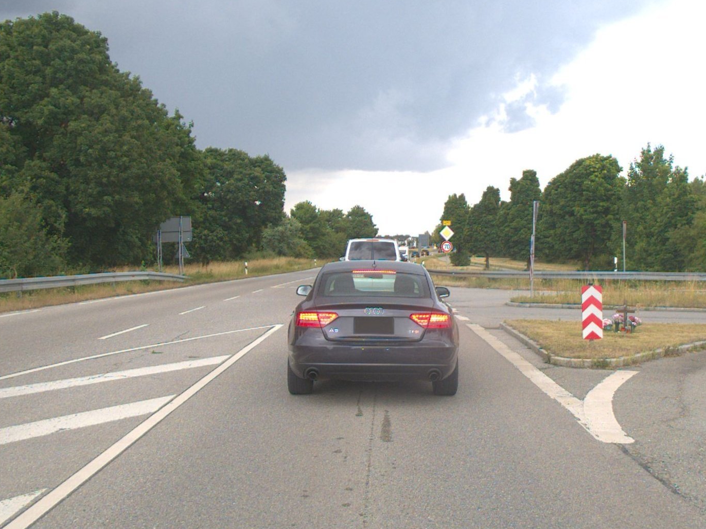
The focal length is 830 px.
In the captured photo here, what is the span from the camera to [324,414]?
784cm

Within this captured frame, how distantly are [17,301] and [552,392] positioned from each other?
17.2 m

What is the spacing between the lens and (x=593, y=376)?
10216 millimetres

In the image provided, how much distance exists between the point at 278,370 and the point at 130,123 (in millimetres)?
29176

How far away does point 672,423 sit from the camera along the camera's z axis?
24.3 ft

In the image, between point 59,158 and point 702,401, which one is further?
point 59,158

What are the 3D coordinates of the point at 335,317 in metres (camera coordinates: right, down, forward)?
(-0.17, 0.49, 8.14)

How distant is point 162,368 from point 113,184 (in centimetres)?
2697

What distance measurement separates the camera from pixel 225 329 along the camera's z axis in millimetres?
16712

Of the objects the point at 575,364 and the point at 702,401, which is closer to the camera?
the point at 702,401

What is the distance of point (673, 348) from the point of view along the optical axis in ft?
40.7

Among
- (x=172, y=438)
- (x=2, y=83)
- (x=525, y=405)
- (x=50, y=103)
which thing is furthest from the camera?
(x=2, y=83)

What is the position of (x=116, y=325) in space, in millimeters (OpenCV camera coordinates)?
(-4944, 1204, 17665)

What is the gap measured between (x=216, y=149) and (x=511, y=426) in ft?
223

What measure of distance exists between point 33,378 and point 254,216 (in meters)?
62.0

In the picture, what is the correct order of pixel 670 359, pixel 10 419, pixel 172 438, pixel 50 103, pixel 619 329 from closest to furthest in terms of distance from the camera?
pixel 172 438 < pixel 10 419 < pixel 670 359 < pixel 619 329 < pixel 50 103

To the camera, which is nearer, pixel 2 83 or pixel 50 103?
pixel 50 103

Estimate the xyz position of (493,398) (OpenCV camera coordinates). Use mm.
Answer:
(1480, 1346, 8722)

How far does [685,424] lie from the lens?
7.35 m

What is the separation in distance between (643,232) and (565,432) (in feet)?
163

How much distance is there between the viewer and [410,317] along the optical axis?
8032 millimetres

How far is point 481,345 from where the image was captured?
1375cm

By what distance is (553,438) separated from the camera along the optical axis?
6.88 meters
